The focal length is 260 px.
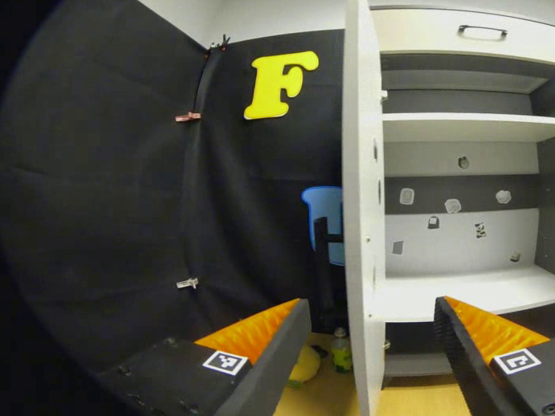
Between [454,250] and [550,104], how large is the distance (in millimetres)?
250

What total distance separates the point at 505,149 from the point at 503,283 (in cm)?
19.4

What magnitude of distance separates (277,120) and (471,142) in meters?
0.296

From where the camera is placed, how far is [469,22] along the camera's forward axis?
12.8cm

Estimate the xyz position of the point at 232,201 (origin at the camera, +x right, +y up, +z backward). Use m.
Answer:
(-0.076, 0.010, -0.430)

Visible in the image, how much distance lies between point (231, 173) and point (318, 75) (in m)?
0.235

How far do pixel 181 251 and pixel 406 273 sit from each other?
14.24 inches

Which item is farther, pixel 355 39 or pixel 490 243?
pixel 490 243

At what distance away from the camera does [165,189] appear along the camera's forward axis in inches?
15.95

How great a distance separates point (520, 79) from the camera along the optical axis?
5.98 inches

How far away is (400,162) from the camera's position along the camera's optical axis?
0.933ft

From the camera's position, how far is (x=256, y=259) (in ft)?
1.409

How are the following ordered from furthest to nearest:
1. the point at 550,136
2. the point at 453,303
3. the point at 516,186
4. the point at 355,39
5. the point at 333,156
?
1. the point at 333,156
2. the point at 516,186
3. the point at 550,136
4. the point at 453,303
5. the point at 355,39

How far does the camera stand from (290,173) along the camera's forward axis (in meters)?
0.396

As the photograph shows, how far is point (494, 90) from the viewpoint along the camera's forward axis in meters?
0.205

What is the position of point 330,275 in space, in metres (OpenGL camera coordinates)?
(0.077, -0.122, -0.386)

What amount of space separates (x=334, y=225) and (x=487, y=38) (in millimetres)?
341

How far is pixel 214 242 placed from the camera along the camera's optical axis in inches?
17.43

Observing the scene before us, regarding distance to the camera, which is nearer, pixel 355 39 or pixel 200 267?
pixel 355 39

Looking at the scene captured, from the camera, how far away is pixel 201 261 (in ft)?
1.457

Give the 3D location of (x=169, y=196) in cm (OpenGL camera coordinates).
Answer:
(-18.6, 1.6, -41.2)

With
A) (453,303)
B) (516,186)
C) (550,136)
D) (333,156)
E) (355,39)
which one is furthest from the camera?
(333,156)
